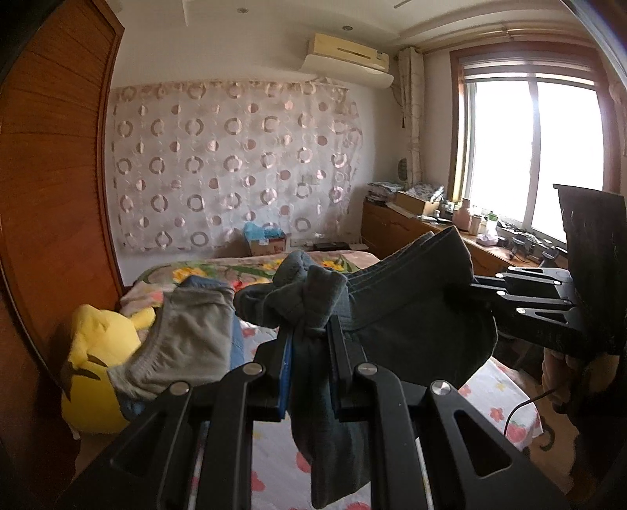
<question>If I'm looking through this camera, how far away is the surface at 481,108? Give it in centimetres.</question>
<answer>136.6cm.</answer>
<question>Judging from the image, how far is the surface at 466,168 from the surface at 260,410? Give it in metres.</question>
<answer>2.291m.</answer>
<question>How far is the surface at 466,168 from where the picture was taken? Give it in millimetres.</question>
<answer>1680mm.</answer>
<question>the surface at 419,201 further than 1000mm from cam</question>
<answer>Yes.</answer>
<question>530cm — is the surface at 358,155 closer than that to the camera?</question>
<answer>Yes.</answer>
